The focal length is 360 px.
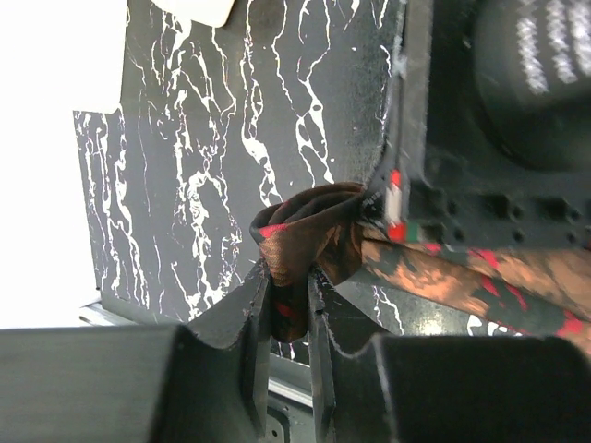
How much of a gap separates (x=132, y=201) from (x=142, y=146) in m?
0.069

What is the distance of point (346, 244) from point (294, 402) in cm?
21.7

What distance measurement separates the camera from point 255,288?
111 millimetres

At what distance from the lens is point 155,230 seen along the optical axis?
1.281 feet

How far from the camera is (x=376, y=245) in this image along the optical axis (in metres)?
0.154

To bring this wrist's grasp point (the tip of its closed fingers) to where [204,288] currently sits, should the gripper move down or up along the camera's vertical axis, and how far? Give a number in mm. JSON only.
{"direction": "down", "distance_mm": 43}

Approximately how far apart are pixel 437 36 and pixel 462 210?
0.142 feet

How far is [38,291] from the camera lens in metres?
0.494

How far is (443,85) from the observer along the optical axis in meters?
0.084

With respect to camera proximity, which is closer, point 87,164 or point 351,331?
point 351,331

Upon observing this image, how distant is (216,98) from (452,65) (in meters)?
0.254

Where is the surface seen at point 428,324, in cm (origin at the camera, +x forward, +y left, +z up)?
(22.4, -8.3, -6.2)

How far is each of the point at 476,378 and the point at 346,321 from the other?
0.056 metres

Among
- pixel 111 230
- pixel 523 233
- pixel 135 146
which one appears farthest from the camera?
pixel 111 230

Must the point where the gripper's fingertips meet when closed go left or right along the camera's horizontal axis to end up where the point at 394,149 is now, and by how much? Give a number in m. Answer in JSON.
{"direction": "right", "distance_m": 0.029}

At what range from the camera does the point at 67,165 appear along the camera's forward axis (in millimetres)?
496

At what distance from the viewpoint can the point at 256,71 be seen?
0.900ft

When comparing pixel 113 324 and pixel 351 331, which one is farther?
pixel 113 324

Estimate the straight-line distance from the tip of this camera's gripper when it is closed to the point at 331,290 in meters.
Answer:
0.039

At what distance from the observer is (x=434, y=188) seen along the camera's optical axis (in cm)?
8.9

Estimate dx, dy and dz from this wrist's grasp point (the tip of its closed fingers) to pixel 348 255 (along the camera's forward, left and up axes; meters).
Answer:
(0.001, -0.023, 0.007)

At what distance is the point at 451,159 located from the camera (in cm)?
8.7

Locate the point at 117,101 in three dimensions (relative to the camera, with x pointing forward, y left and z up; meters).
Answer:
(0.395, 0.198, 0.136)

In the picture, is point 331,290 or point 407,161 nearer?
point 407,161

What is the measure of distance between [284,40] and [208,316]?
227mm

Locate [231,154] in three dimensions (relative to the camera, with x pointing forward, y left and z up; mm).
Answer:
(304, 55, 59)

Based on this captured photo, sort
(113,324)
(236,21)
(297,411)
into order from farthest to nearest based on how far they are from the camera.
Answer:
(113,324) → (297,411) → (236,21)
